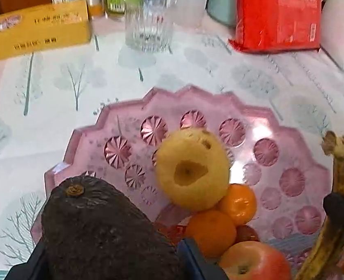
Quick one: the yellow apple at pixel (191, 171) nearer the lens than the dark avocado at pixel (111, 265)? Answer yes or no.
no
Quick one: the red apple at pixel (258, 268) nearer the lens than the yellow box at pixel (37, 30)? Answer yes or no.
yes
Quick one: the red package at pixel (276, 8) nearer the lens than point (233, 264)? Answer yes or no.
no
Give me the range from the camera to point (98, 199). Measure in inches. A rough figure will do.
4 in
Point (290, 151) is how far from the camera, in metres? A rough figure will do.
0.25 m
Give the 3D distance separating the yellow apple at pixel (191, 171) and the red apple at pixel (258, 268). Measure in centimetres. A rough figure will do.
10 cm
